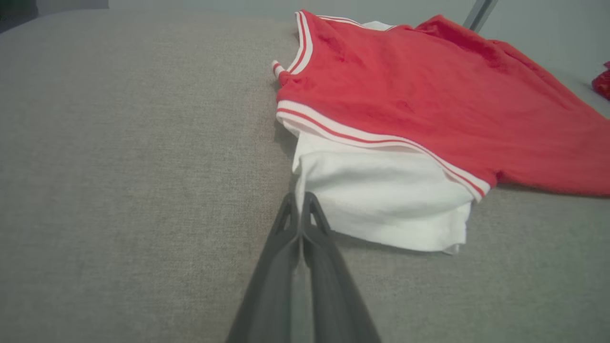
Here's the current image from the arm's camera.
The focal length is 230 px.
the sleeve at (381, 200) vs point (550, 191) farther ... Point (550, 191).
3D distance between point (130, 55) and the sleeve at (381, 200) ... 25.4 centimeters.
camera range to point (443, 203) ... 14.2 centimeters.
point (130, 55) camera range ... 21.0 centimeters.
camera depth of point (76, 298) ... 10.1 centimeters.
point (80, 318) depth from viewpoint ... 9.8 centimeters.
